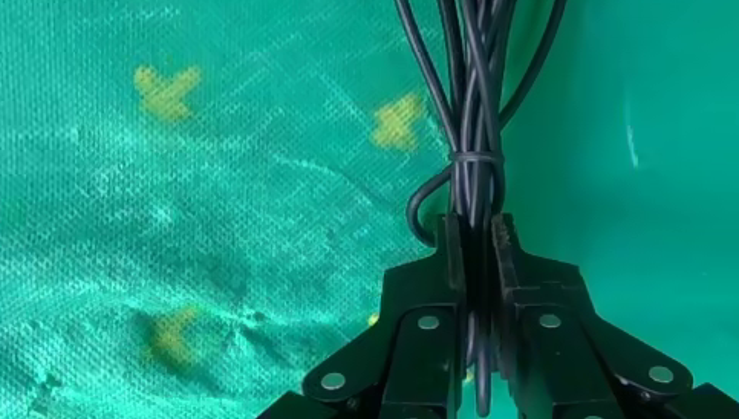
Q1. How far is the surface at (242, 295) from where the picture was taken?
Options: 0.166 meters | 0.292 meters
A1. 0.166 meters

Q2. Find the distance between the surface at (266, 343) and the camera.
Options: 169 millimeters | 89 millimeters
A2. 169 millimeters

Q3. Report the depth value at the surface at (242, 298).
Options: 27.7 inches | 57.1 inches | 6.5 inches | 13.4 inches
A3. 6.5 inches

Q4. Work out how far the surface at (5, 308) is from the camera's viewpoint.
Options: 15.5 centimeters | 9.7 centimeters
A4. 15.5 centimeters

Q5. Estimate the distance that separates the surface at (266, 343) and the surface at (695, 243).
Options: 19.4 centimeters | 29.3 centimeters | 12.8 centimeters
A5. 12.8 centimeters

